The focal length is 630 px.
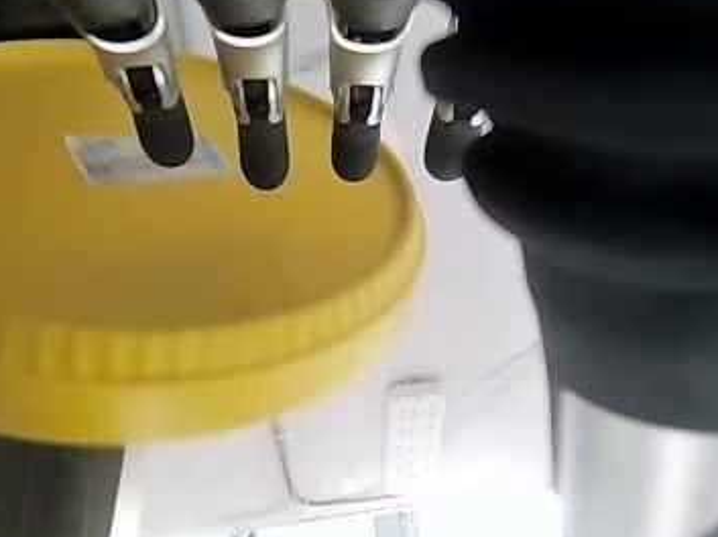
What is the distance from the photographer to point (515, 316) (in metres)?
0.726

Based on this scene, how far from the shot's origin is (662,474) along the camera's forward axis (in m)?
0.065

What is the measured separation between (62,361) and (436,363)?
2.107 ft

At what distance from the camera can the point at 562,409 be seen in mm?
71

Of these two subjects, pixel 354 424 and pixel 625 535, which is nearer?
pixel 625 535

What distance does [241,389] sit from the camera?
15.6 cm

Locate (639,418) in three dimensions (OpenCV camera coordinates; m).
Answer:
(0.028, 0.015, 0.063)

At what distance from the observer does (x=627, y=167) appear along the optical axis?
0.055m

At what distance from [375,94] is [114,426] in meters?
0.097

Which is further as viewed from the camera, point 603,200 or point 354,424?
point 354,424

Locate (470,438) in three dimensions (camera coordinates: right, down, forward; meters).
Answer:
(0.153, 0.235, 0.862)

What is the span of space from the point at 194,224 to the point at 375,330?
2.53 inches

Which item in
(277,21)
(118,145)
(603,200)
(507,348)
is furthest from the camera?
(507,348)

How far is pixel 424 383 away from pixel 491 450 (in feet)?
0.653

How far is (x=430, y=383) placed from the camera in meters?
0.768

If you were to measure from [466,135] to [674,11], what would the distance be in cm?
9.2

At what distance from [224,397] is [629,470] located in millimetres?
108

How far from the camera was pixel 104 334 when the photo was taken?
0.147 metres

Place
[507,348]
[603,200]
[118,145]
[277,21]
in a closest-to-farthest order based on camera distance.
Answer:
[603,200], [277,21], [118,145], [507,348]

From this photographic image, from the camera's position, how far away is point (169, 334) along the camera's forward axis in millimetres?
151

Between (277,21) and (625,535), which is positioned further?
(277,21)

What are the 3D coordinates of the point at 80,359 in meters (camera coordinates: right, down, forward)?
(-0.064, 0.021, 0.143)

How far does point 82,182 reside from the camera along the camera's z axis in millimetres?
198
